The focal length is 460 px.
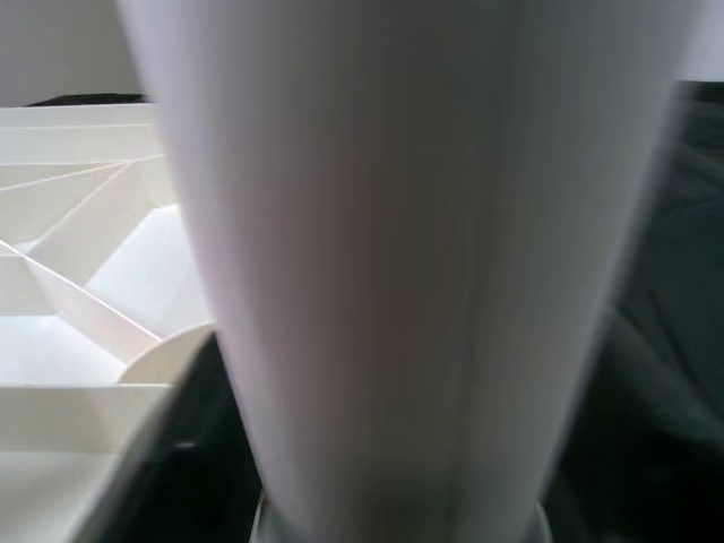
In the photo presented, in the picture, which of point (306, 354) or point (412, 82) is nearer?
point (412, 82)

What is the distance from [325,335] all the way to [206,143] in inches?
1.13

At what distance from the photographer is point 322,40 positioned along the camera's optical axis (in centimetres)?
4.1

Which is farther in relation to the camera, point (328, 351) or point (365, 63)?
point (328, 351)

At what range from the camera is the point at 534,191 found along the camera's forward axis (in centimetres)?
5.3

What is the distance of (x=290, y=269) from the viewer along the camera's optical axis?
6.0cm

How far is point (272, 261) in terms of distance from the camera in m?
0.060

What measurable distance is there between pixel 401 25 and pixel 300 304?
0.036m

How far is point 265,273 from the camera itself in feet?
0.203

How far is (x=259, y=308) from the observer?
0.215 ft

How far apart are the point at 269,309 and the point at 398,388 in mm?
21

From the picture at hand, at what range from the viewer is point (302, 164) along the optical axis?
0.048m

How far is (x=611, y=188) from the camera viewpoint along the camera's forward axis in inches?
2.40

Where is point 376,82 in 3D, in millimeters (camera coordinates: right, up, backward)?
(1, 16, -41)

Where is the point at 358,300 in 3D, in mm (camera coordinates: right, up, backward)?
(-1, -4, -57)

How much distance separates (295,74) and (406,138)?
1.2 cm

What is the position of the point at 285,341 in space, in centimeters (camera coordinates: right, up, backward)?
(-1.1, -1.0, -6.4)

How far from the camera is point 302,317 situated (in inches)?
2.45

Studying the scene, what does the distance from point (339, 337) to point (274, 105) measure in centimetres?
3.0

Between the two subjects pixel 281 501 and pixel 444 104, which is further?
pixel 281 501

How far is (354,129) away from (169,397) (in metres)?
0.041
